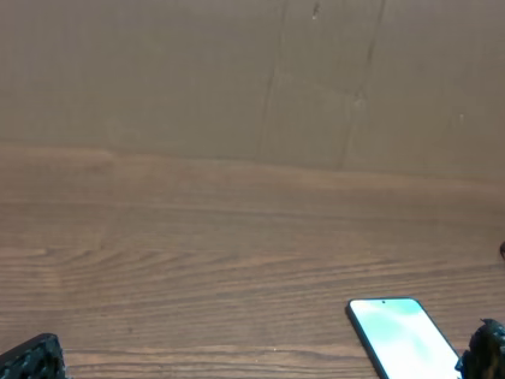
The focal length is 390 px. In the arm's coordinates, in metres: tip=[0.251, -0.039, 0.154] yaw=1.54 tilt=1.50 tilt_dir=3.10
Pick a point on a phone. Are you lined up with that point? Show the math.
Phone: pixel (415, 359)
Where the gripper would land, going straight down: below the image
Offset right in the image ≈ 0.162 m
Offset up in the image ≈ 0.152 m
Image right, in the arm's axes = (cos(yaw), sin(yaw)) = (cos(1.54), sin(1.54)) = (0.031, 1.000)
Image up, in the arm's axes = (-sin(yaw), cos(yaw)) = (-1.000, 0.031)
Move = offset right × image right + offset up × image up = 0.162 × (0.031, 1.000) + 0.152 × (-1.000, 0.031) = (-0.147, 0.167) m
Goal = tip + move = (0.251, -0.039) + (-0.147, 0.167) = (0.104, 0.128) m
Length of the move = √((-0.147)² + 0.167²) = 0.222 m
Lined up (within 0.02 m)? 0.222 ≥ 0.02, so no
